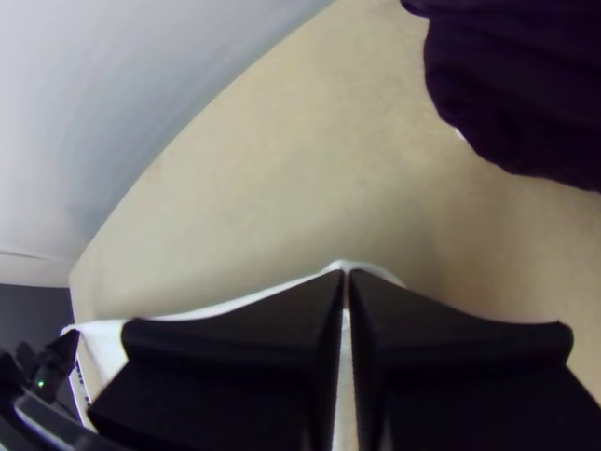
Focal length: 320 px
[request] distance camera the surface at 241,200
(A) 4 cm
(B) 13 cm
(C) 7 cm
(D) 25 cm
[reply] D
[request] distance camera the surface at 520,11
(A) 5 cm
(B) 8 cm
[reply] A
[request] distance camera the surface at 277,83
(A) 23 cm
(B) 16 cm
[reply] A
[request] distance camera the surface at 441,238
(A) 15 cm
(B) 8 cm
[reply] A
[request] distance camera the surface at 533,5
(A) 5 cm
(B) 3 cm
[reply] A
